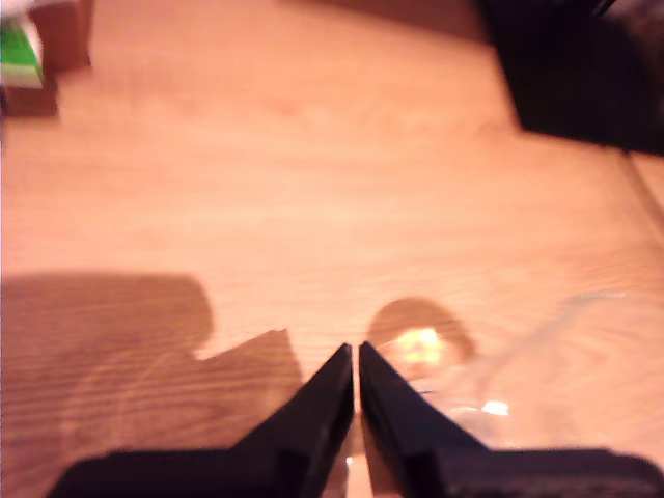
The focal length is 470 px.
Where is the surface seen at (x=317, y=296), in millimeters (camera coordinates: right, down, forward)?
(-13, 19, 237)

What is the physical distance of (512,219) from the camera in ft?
1.020

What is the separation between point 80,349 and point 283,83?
0.195 meters

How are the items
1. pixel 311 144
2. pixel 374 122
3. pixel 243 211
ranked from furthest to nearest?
1. pixel 374 122
2. pixel 311 144
3. pixel 243 211

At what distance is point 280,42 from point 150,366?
227 mm

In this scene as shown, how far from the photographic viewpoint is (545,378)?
0.262 m

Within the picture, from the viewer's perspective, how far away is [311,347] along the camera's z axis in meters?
0.223

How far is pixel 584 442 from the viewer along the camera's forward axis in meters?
0.252

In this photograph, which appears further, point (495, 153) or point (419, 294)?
point (495, 153)

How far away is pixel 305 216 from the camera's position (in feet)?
0.842

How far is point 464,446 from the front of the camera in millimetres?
79

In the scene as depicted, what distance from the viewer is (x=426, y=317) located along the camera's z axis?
0.830ft

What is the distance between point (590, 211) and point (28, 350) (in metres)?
0.348

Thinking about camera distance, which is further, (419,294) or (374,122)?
(374,122)

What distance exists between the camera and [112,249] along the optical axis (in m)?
0.213

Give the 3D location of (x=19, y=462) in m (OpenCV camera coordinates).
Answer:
(-0.115, 0.072, 0.166)

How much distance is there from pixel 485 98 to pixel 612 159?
0.387ft

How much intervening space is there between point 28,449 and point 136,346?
0.050m

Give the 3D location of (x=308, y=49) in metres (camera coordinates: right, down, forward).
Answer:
(-0.024, -0.143, 0.321)

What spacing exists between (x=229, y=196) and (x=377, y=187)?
89mm

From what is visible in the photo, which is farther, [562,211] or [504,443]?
[562,211]

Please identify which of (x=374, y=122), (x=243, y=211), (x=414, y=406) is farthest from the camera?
(x=374, y=122)

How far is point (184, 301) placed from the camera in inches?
8.36
